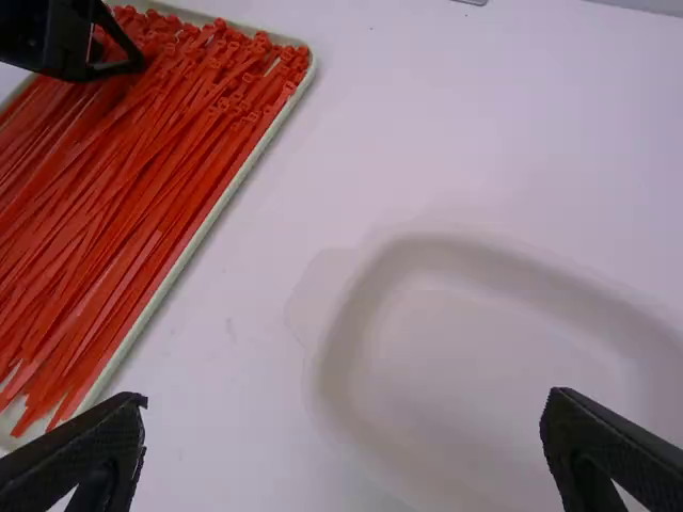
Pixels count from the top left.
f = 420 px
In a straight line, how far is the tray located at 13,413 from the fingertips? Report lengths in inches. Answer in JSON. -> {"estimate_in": 11.3}
